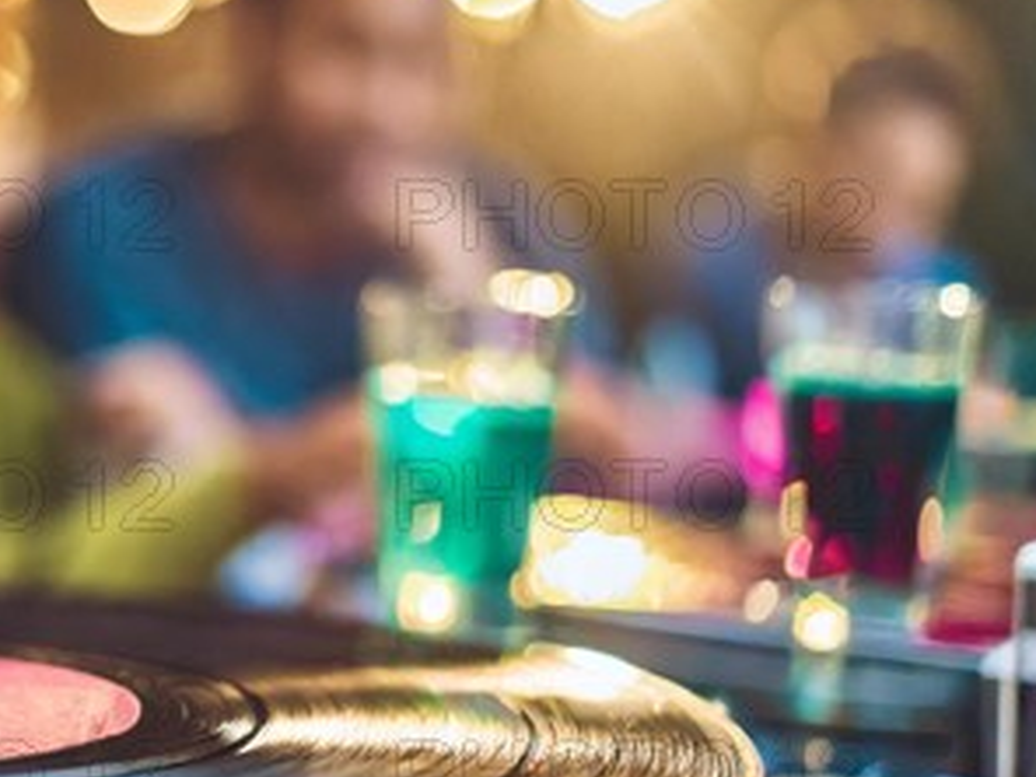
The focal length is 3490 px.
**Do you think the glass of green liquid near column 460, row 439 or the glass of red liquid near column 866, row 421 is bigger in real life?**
The glass of green liquid.

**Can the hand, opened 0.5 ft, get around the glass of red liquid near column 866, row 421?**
Yes.

